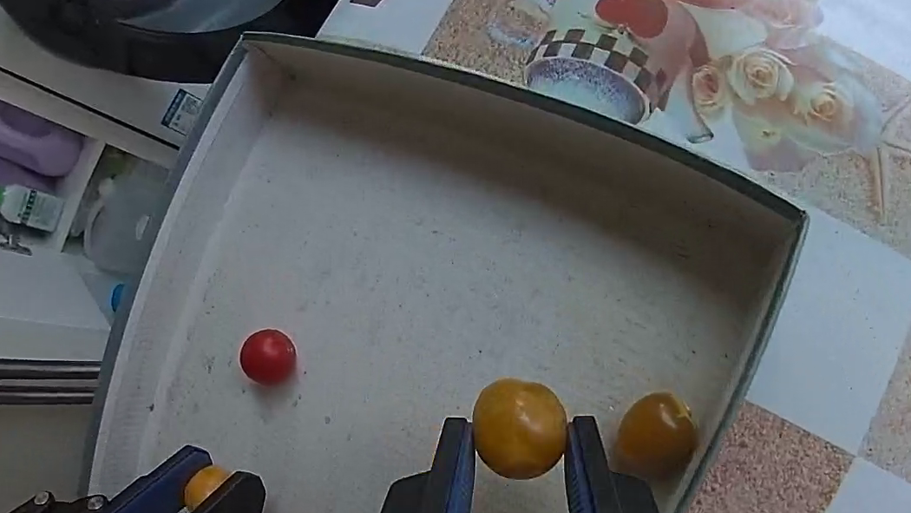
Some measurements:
[request] If a photographer sorted just the red tomato at (x=266, y=357) and the similar tan round fruit at (x=517, y=419) into near and far layers, would the red tomato at (x=266, y=357) go in the background or the foreground?
[reply] the background
[request] When rendering a z-buffer whose values increase with distance from the camera, which has the smaller value, the red tomato at (x=266, y=357) or the similar tan round fruit at (x=517, y=419)?
[reply] the similar tan round fruit
[request] To centre the red tomato at (x=266, y=357) by extending the frame, which side should I extend, left or right?
[reply] left
[request] If things can only be pushed leftward in the camera's view, which of the red tomato at (x=266, y=357) or the similar tan round fruit at (x=517, y=419) should be pushed to widen the gap between them?
[reply] the red tomato
